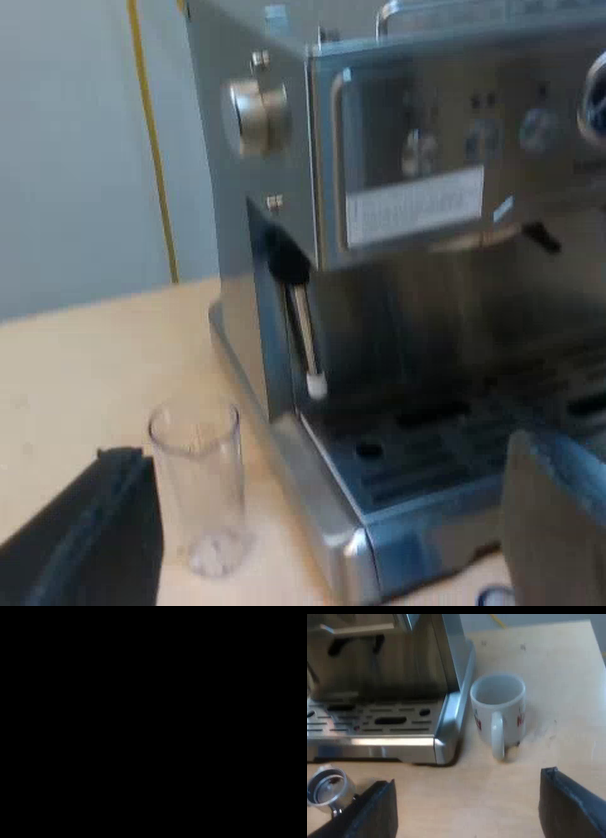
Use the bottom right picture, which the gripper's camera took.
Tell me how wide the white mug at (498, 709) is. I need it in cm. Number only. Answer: 8
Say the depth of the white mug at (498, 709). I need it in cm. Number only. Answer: 40
